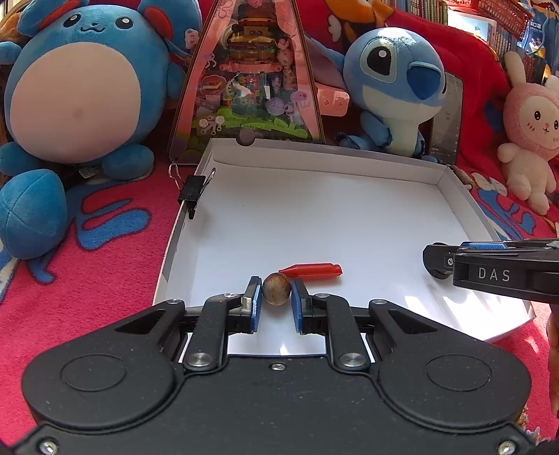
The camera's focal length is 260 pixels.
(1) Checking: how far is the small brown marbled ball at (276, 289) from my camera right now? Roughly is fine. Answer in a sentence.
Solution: The distance from the camera to the small brown marbled ball at (276, 289) is 0.16 metres.
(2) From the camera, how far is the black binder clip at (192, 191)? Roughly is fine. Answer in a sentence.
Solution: The depth of the black binder clip at (192, 191) is 0.19 metres.
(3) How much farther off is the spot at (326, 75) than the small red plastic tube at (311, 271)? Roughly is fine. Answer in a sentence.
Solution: Along the optical axis, the spot at (326, 75) is offset behind the small red plastic tube at (311, 271) by 0.10 metres.
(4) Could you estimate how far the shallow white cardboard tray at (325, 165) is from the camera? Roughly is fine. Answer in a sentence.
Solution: The depth of the shallow white cardboard tray at (325, 165) is 0.29 metres.
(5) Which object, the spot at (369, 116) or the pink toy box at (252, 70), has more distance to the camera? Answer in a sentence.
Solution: Looking at the spot at (369, 116) and the pink toy box at (252, 70), the one further back is the spot at (369, 116).
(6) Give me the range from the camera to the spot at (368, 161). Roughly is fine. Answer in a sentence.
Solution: The estimated depth of the spot at (368, 161) from the camera is 0.28 metres.
